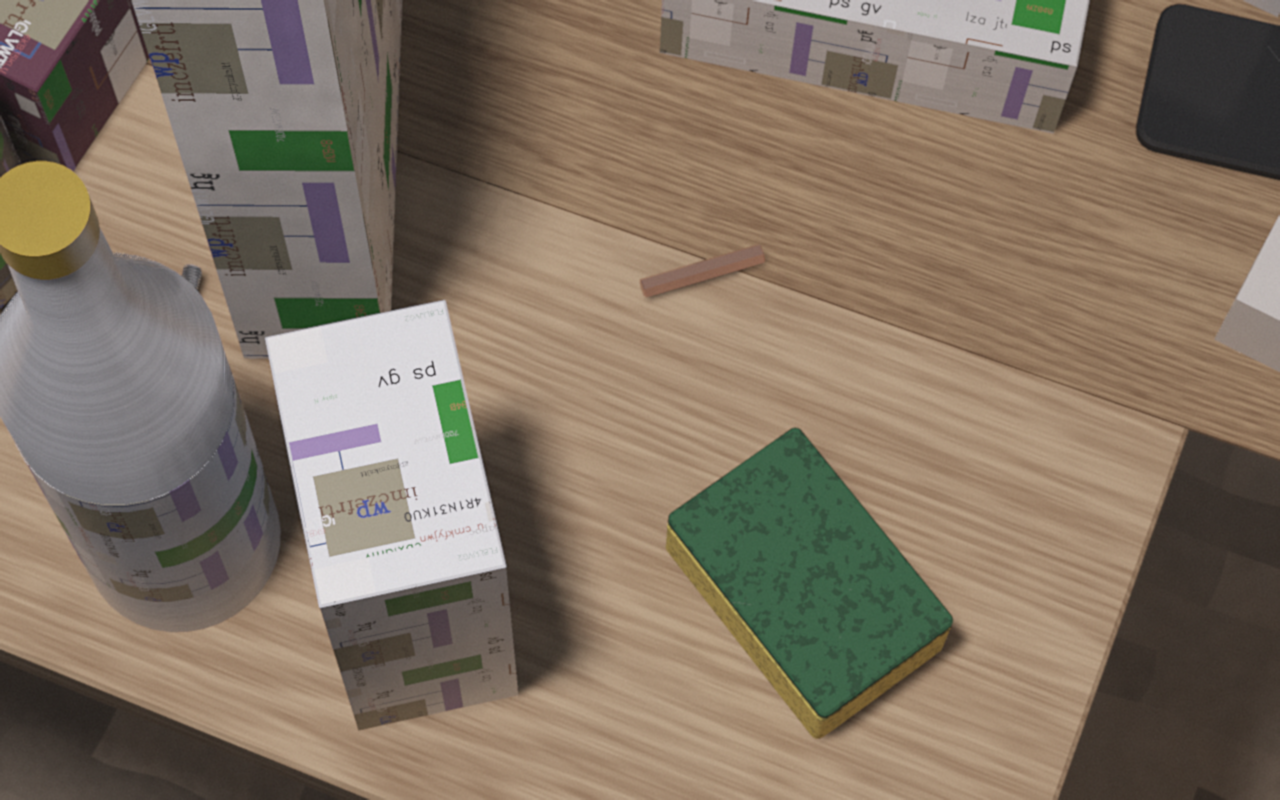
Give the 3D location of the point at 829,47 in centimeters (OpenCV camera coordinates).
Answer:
(7.7, -14.3, 111.5)

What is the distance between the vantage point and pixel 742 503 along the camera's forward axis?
3.421 ft

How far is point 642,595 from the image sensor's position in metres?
1.07

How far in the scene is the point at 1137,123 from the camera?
44.74 inches

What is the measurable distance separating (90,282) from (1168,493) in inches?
50.65

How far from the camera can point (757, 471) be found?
1048 millimetres

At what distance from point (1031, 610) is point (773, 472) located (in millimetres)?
116

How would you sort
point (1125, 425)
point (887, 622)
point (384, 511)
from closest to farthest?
point (384, 511), point (887, 622), point (1125, 425)

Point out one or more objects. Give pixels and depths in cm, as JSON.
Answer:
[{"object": "bottle", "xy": [128, 414], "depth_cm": 87.3}]

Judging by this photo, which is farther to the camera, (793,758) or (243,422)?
(793,758)

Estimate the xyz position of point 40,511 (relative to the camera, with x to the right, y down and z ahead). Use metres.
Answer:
(-0.234, 0.044, 1.077)

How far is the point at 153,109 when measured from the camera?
1.14 m

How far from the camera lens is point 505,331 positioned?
1107 mm

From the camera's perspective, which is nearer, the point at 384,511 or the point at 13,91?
the point at 384,511

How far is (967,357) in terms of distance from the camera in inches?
43.56

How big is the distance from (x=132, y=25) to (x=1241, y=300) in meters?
0.46

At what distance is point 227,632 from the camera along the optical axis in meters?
1.06

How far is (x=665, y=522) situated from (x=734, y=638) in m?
0.05
